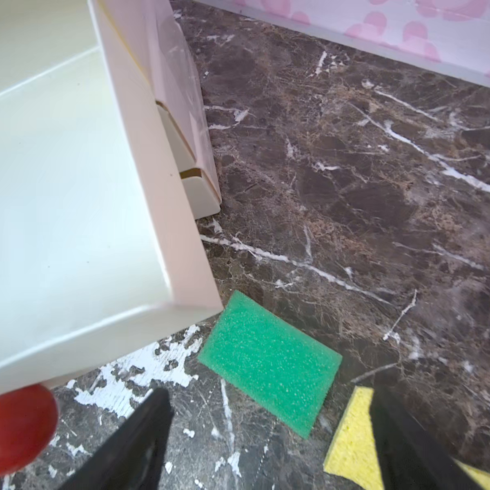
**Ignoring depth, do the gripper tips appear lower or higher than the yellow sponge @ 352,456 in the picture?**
Higher

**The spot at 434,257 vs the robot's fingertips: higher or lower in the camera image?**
Higher

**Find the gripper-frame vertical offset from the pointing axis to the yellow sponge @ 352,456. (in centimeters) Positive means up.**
-14.2

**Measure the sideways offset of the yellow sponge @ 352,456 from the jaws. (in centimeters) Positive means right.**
+6.3

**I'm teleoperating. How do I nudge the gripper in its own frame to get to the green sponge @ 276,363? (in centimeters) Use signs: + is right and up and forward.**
+0.5, -10.7, +11.2

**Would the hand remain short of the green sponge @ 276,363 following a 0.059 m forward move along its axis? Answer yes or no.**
Yes

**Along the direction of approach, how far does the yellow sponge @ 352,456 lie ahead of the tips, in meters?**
0.059

